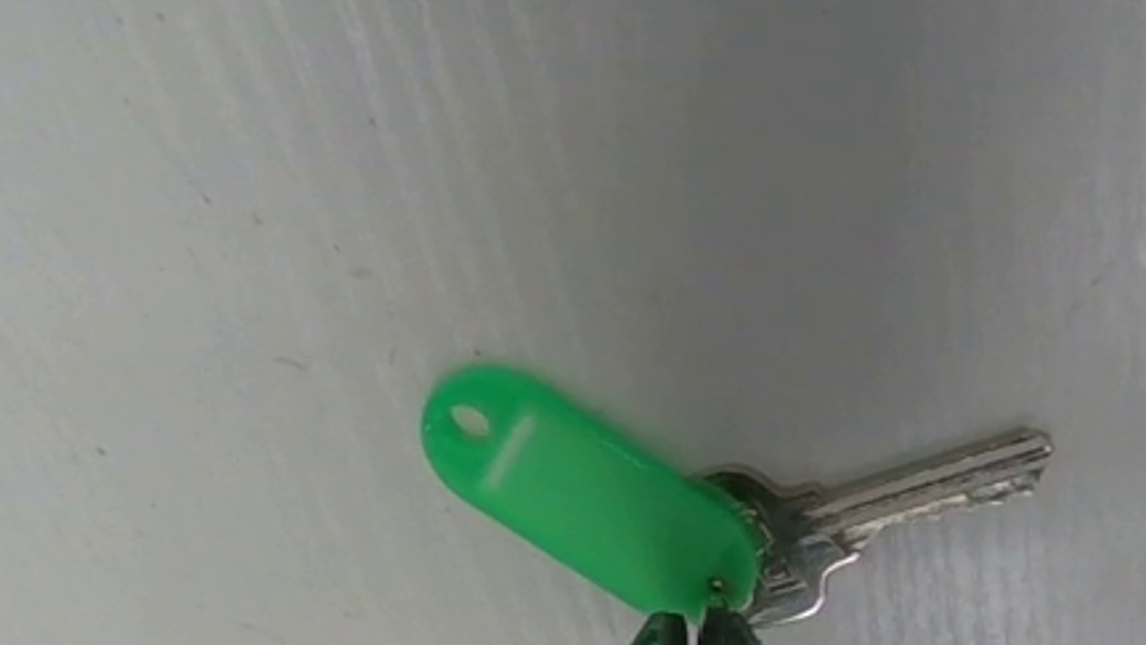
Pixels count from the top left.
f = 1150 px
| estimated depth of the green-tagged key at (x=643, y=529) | 153 mm |
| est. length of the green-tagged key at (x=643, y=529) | 50 mm |
